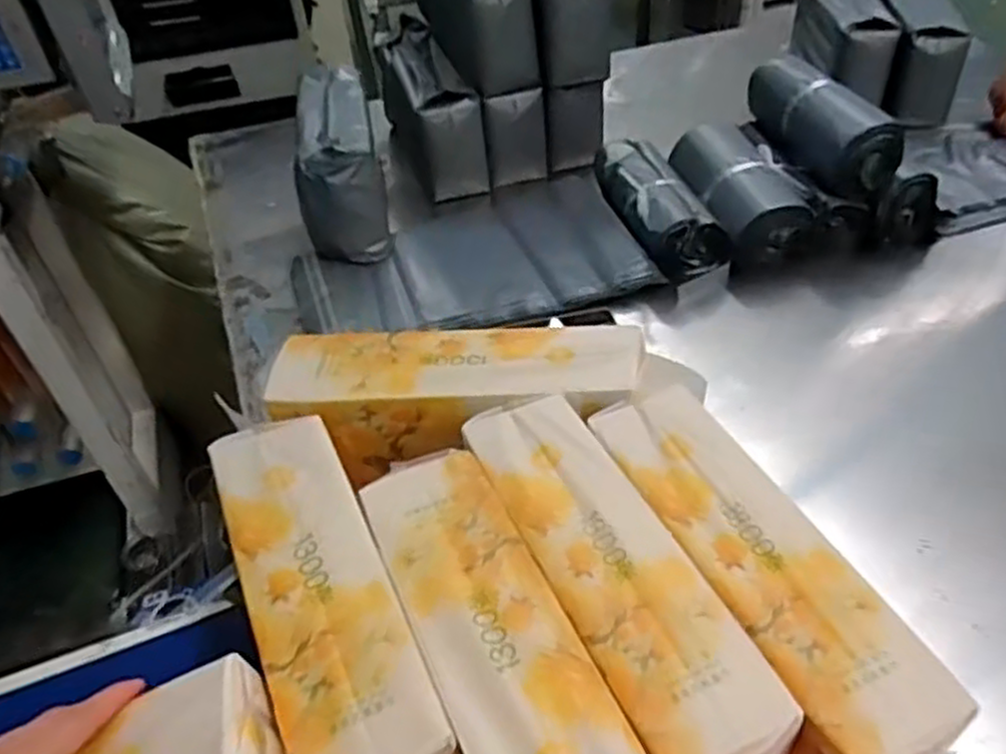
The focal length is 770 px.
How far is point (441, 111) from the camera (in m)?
1.133
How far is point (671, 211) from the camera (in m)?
0.957
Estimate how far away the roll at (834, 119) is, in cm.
99.4
